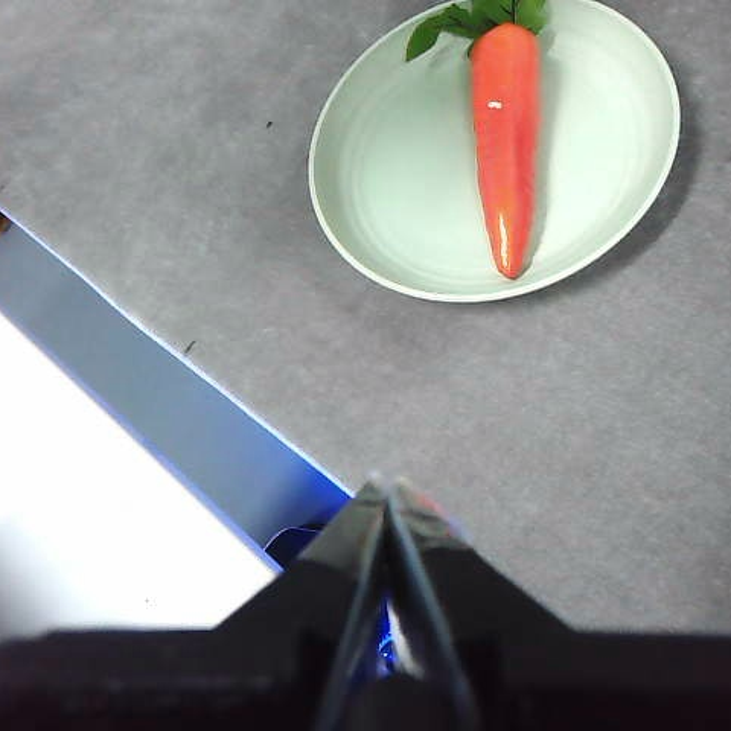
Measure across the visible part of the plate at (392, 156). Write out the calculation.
Actual size ≈ 19.6 cm
Edges: (310, 156), (677, 146)
Apparent size = √((677 - 310)² + (156 - 146)²) = 367 px
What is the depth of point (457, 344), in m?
0.358
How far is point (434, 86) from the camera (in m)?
0.420
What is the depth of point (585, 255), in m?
0.335
